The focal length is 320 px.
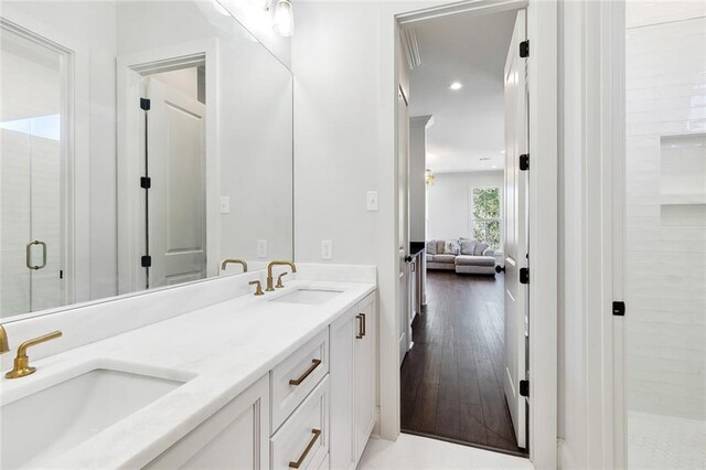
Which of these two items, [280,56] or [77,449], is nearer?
[77,449]

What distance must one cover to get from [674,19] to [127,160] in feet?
9.38

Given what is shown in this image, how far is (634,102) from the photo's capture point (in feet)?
6.36

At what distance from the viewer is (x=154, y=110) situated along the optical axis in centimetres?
117

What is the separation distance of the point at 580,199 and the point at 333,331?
1.14 m

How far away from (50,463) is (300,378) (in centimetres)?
59

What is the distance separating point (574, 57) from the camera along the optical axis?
1.39m

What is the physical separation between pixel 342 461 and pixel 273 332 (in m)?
0.69

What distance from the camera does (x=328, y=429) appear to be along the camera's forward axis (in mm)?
1151

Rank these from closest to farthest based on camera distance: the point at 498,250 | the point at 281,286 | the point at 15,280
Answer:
the point at 15,280, the point at 281,286, the point at 498,250

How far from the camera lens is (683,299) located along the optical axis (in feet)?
6.10

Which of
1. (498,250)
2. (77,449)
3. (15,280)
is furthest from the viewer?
(498,250)

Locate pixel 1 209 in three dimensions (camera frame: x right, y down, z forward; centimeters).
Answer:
(-82, -6, 76)

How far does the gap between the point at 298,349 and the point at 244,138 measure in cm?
121

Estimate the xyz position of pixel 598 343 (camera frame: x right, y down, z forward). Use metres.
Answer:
(0.96, 0.43, 1.27)

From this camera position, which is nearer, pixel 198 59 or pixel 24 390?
pixel 24 390

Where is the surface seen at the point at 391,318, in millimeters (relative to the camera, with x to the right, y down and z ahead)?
(211, 462, 1792)

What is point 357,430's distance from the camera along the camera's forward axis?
1.47 metres

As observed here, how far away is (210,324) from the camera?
3.57 feet

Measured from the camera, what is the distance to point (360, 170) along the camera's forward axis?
1.83 m

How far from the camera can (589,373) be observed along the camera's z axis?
1.30 meters

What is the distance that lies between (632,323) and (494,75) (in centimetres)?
274
